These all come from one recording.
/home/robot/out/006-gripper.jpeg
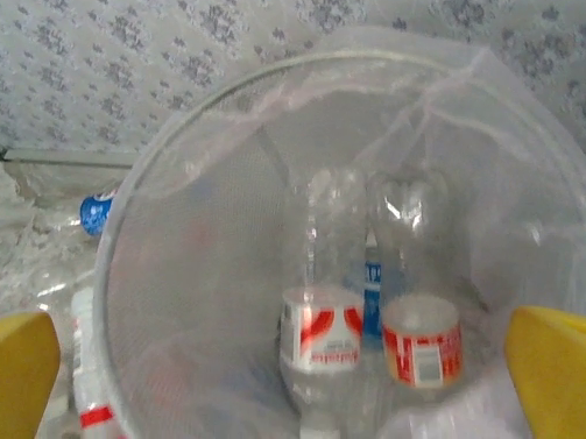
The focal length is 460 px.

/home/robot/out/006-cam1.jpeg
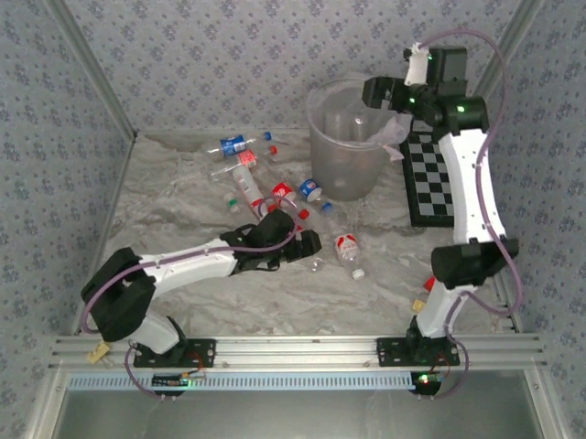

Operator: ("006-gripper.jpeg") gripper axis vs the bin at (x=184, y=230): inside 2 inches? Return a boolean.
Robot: False
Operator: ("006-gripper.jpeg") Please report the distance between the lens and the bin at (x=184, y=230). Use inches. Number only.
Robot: 12.7
